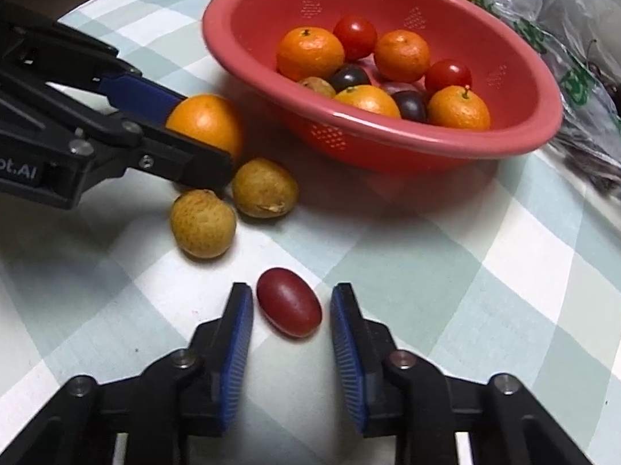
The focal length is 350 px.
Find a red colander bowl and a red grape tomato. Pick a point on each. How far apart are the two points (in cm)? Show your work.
Red colander bowl: pixel (507, 147), depth ≈ 10.8 cm
Red grape tomato: pixel (290, 311), depth ≈ 11.5 cm
Gap across the image ≈ 9.7 cm
Depth gap = 11.5 - 10.8 = 0.7 cm
Straight-line distance = √(gap across the image² + depth gap²) = √(9.7² + 0.7²) = 9.7 cm
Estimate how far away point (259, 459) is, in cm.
9.6
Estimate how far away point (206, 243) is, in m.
0.127
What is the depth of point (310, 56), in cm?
18.6
